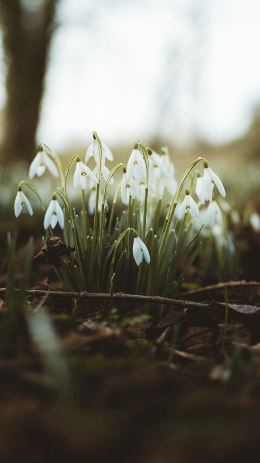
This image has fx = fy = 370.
* **the curved stem near (175, 204) camera depth:** 10.6in.
* **point (67, 398) observed depth:** 6.5in.
* **the snowdrop flower near (211, 182) ↔ point (28, 366) distance:** 6.8in.
* **real distance the clump of snowdrops near (136, 228) to the green flower stem near (102, 217):** 1.5in.
